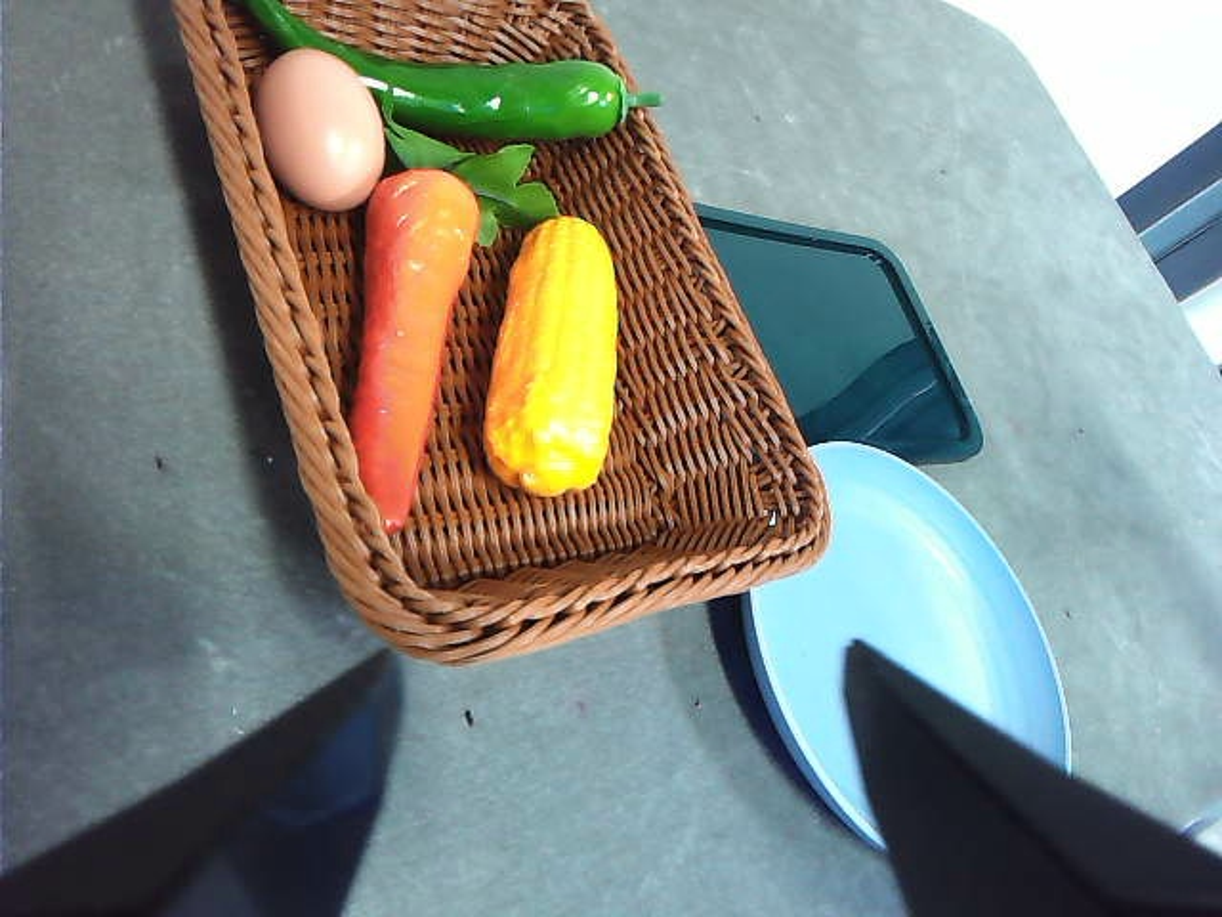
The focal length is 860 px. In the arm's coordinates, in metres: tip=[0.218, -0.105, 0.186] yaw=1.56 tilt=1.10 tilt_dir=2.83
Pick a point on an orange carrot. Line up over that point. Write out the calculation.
Orange carrot: pixel (411, 335)
Spot straight below the gripper: (312, 899)
Error right in the image ~ -0.017 m (measured in the arm's xy plane; from this camera angle, the point appears right of the landing spot)
Error up in the image ~ 0.163 m
Image right, in the arm's axes = (cos(yaw), sin(yaw)) = (cos(1.56), sin(1.56)) = (0.011, 1.000)
Image up, in the arm's axes = (-sin(yaw), cos(yaw)) = (-1.000, 0.011)
Move = error right * image right + error up * image up = -0.017 * (0.011, 1.000) + 0.163 * (-1.000, 0.011) = (-0.163, -0.015) m
New position = tip + move = (0.218, -0.105) + (-0.163, -0.015) = (0.055, -0.120) m
Distance to move = sqrt((-0.163)**2 + (-0.015)**2) = 0.164 m
Lined up already (within 0.02 m)? 0.164 >= 0.02, so no
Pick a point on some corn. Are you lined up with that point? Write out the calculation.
Corn: pixel (556, 352)
Spot straight below the gripper: (312, 899)
Error right in the image ~ 0.031 m
Error up in the image ~ 0.166 m
Image right, in the arm's axes = (cos(yaw), sin(yaw)) = (cos(1.56), sin(1.56)) = (0.011, 1.000)
Image up, in the arm's axes = (-sin(yaw), cos(yaw)) = (-1.000, 0.011)
Move = error right * image right + error up * image up = 0.031 * (0.011, 1.000) + 0.166 * (-1.000, 0.011) = (-0.166, 0.033) m
New position = tip + move = (0.218, -0.105) + (-0.166, 0.033) = (0.052, -0.072) m
Distance to move = sqrt((-0.166)**2 + 0.033**2) = 0.169 m
Lined up (within 0.02 m)? 0.169 >= 0.02, so no
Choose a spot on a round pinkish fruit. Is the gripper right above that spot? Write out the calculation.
Round pinkish fruit: pixel (319, 128)
Spot straight below the gripper: (312, 899)
Error right in the image ~ -0.064 m
Error up in the image ~ 0.230 m
Image right, in the arm's axes = (cos(yaw), sin(yaw)) = (cos(1.56), sin(1.56)) = (0.011, 1.000)
Image up, in the arm's axes = (-sin(yaw), cos(yaw)) = (-1.000, 0.011)
Move = error right * image right + error up * image up = -0.064 * (0.011, 1.000) + 0.230 * (-1.000, 0.011) = (-0.231, -0.061) m
New position = tip + move = (0.218, -0.105) + (-0.231, -0.061) = (-0.013, -0.166) m
Distance to move = sqrt((-0.231)**2 + (-0.061)**2) = 0.239 m
Lined up (within 0.02 m)? 0.239 >= 0.02, so no
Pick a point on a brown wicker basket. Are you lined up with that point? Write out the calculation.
Brown wicker basket: pixel (764, 526)
Spot straight below the gripper: (312, 899)
Error right in the image ~ 0.129 m
Error up in the image ~ 0.131 m
Image right, in the arm's axes = (cos(yaw), sin(yaw)) = (cos(1.56), sin(1.56)) = (0.011, 1.000)
Image up, in the arm's axes = (-sin(yaw), cos(yaw)) = (-1.000, 0.011)
Move = error right * image right + error up * image up = 0.129 * (0.011, 1.000) + 0.131 * (-1.000, 0.011) = (-0.130, 0.130) m
New position = tip + move = (0.218, -0.105) + (-0.130, 0.130) = (0.088, 0.025) m
Distance to move = sqrt((-0.130)**2 + 0.130**2) = 0.184 m
Lined up (within 0.02 m)? 0.184 >= 0.02, so no
